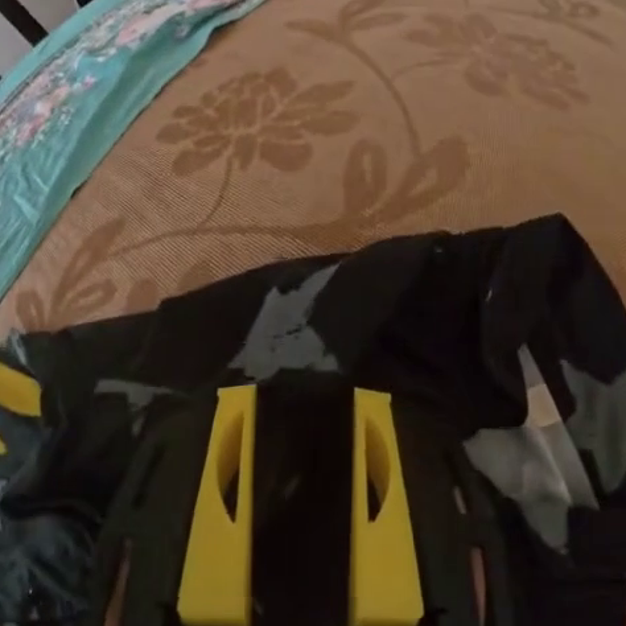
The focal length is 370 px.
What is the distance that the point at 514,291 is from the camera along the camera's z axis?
24.1 cm

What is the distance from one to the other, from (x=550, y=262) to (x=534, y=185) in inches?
4.08

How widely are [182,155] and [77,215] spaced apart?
6.63 inches

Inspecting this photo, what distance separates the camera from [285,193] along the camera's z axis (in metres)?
0.36

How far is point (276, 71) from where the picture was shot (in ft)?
1.52

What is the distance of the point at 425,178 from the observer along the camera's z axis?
0.33 metres

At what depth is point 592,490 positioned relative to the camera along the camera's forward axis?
18.4cm

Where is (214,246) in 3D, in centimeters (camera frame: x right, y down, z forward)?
(-9.4, -6.7, 35.5)

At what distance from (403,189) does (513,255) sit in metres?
0.12

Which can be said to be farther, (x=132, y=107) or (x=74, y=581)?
(x=132, y=107)

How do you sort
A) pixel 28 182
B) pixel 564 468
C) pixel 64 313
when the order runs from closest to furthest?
pixel 564 468 → pixel 64 313 → pixel 28 182

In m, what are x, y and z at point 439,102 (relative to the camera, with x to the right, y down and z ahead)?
(0.137, -0.235, 0.373)

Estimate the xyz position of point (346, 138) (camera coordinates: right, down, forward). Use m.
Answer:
(0.036, -0.184, 0.375)

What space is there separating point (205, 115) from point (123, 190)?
0.14 m

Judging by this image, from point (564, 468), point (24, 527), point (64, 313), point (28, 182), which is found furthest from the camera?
point (28, 182)

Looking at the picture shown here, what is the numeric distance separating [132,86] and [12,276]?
360mm

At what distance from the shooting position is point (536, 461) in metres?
0.20

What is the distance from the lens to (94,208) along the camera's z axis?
440 millimetres

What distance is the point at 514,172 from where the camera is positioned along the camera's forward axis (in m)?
0.31

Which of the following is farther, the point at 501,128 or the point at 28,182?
the point at 28,182

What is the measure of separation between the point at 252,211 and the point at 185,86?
316mm

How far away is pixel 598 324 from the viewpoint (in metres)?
0.22

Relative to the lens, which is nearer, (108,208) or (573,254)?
(573,254)
